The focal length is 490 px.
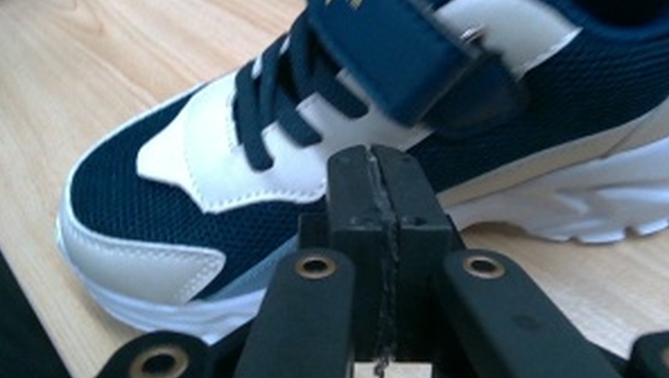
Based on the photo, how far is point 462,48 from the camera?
9.1 cm

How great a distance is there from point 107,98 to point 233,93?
12.9 cm

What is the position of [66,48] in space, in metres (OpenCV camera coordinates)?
(-0.153, -0.080, 0.273)

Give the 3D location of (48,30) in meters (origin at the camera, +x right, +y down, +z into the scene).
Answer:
(-0.173, -0.096, 0.287)

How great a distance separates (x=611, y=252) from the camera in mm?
160

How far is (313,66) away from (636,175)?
0.097 m

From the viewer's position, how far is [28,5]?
307 millimetres

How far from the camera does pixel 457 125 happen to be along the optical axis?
4.40 inches

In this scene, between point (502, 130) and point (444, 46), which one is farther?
point (502, 130)

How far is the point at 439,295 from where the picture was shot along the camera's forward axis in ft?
0.235

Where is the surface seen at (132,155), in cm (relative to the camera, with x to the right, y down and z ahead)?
(-6.1, -1.0, 14.7)

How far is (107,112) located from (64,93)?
0.113ft

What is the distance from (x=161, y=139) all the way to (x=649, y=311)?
0.154 metres

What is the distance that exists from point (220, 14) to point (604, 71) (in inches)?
8.53

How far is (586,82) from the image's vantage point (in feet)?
0.351

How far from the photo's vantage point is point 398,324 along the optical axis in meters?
0.078

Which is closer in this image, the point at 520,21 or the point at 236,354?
the point at 236,354

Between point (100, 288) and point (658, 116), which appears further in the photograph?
point (100, 288)

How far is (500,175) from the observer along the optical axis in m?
0.132

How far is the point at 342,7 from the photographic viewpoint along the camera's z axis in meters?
0.102

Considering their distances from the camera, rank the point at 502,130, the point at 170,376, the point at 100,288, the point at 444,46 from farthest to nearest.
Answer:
1. the point at 100,288
2. the point at 502,130
3. the point at 444,46
4. the point at 170,376

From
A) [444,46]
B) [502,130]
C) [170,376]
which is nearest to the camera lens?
[170,376]
